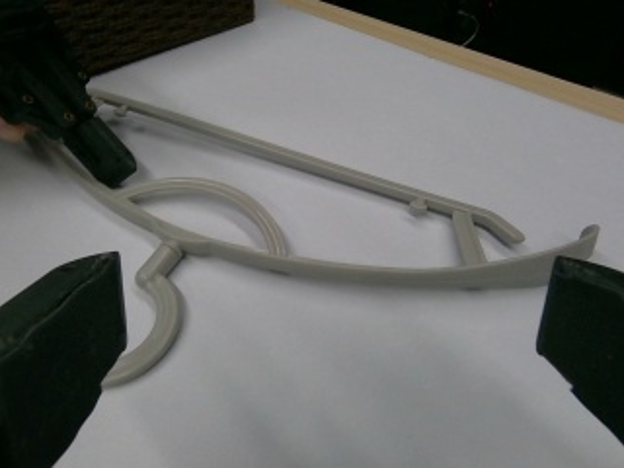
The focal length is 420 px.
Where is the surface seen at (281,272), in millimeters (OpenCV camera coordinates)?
(-16, 20, 227)

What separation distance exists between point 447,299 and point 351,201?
8.5 centimetres

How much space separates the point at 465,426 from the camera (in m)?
0.175

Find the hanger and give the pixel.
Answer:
(342, 268)

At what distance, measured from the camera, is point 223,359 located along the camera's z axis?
192 millimetres

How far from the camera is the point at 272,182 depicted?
0.279 metres

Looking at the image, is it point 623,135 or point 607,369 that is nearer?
point 607,369

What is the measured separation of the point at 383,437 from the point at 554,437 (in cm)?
6.8

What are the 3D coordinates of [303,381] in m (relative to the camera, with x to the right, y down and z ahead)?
(-0.004, 0.065, 0.186)

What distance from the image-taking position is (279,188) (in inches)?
10.82

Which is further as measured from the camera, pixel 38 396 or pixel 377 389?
pixel 377 389

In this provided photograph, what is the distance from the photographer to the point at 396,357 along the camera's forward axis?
19.5cm

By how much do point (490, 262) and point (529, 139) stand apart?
0.142 m

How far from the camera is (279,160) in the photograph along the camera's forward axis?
295mm

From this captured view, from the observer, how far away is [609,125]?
0.331 m

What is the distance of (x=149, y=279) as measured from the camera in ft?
0.716

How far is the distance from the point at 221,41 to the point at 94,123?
0.225 metres
